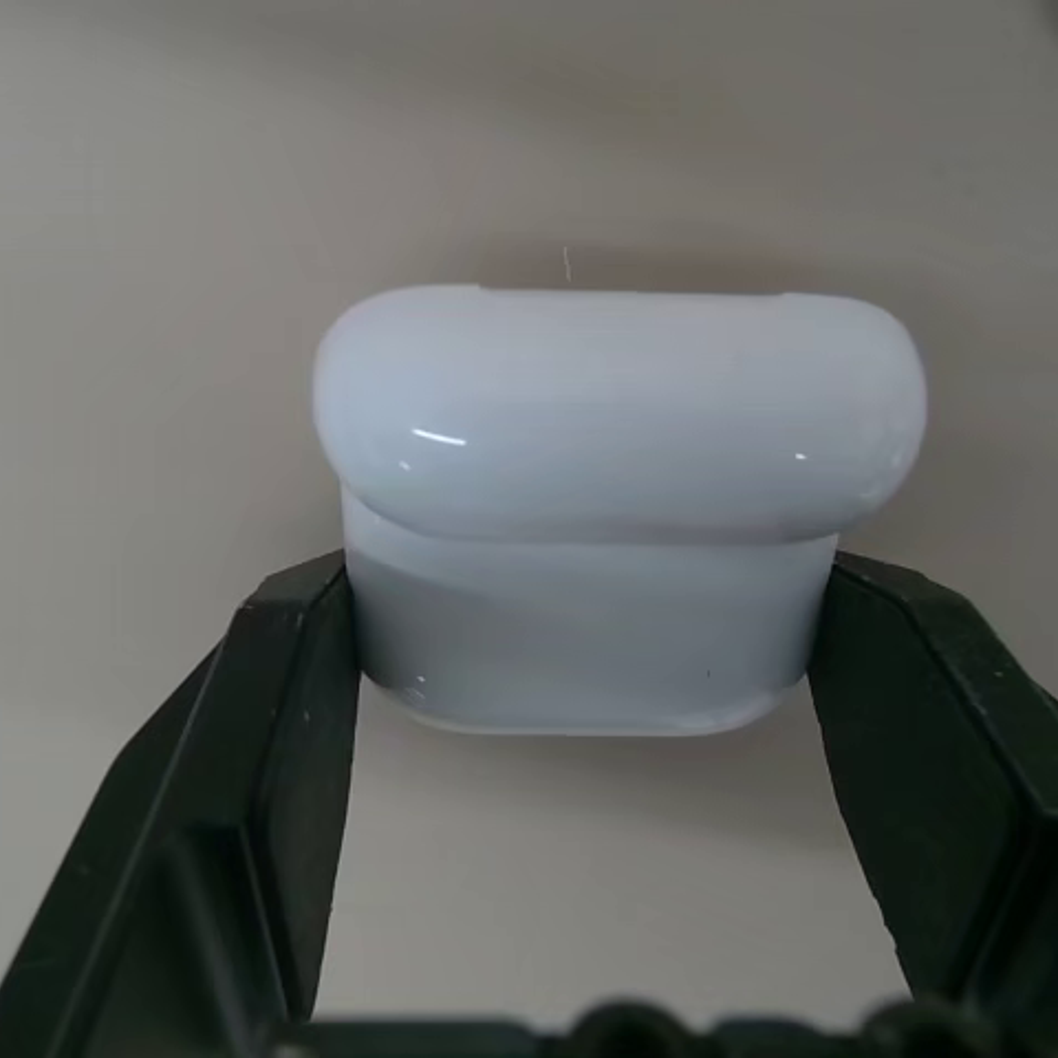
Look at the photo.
1. How wide is the white case at [618, 530] where the fingers would close on it (cm)?
roughly 4.7 centimetres
